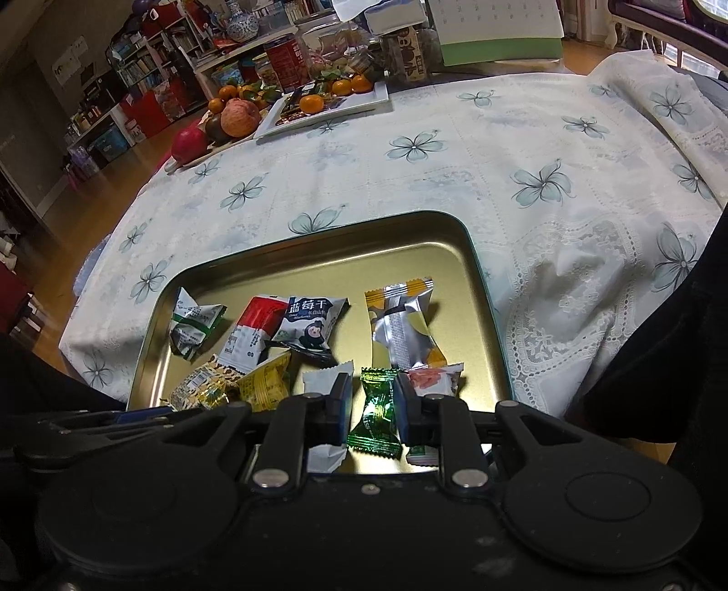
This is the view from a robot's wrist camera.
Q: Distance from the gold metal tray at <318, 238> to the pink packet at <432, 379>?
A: Close to 16.9 cm.
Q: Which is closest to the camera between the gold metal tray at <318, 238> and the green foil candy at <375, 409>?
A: The green foil candy is the nearer one.
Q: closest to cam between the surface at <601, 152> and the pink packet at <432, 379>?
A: The pink packet at <432, 379> is nearer.
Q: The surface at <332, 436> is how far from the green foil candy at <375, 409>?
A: I get 11.5 cm.
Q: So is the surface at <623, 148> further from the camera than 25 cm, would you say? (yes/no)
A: yes
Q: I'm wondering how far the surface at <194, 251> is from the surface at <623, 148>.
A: Roughly 58.1 cm.
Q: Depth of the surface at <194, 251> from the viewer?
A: About 40.1 cm.
